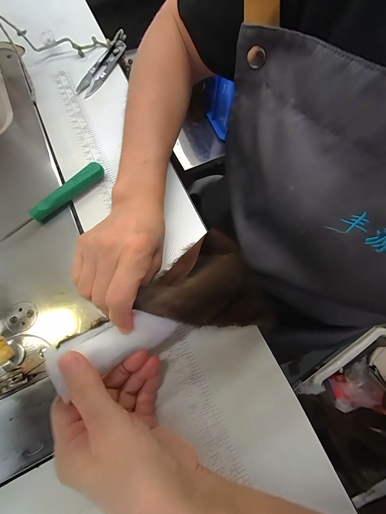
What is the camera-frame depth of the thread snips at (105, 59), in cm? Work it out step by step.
Edges: (124, 32), (78, 94)
Actual span across the line of sight ≈ 10.3 cm
Span in the image = √((124 − 78)² + (94 − 32)²) = 77 px
Focal length ≈ 220 px
Depth = focal length × actual span / span in the image = 220 × 10.3 / 77 = 29.4 cm
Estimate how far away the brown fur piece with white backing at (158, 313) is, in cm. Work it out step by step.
Edges: (45, 357), (252, 273)
Actual span across the line of sight ≈ 17.7 cm
Span in the image = √((252 − 45)² + (357 − 273)²) = 223 px
Depth = focal length × actual span / span in the image = 220 × 17.7 / 223 = 17.5 cm
